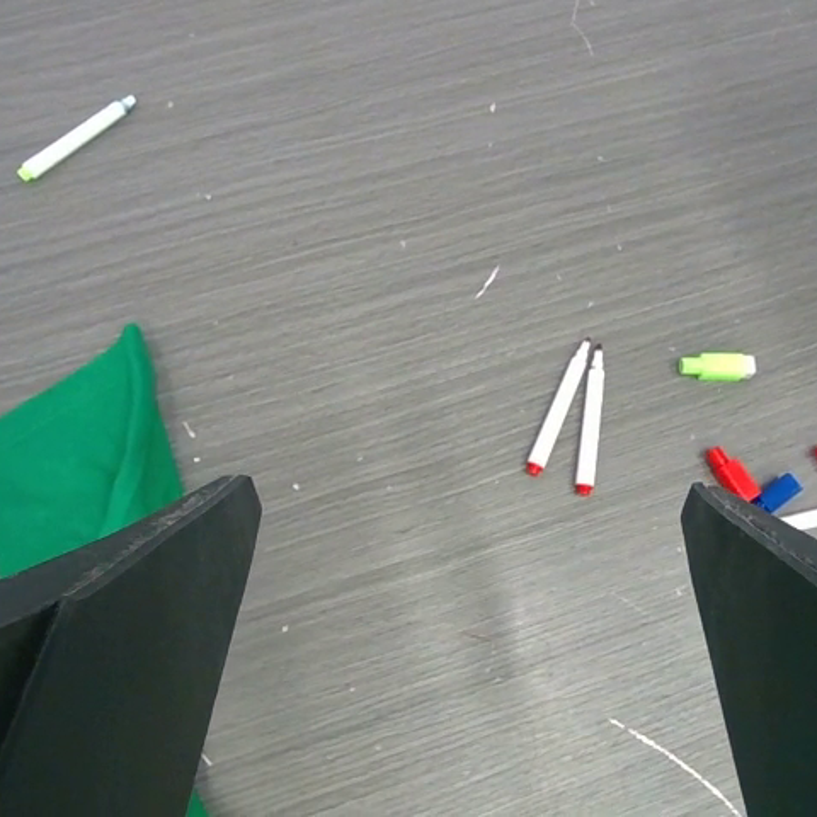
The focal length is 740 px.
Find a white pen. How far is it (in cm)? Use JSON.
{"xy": [114, 111], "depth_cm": 44.5}
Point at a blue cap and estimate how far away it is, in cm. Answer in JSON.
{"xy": [782, 489], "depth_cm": 39.0}
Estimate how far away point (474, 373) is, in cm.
41.4
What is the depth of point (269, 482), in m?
0.391
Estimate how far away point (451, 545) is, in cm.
38.6
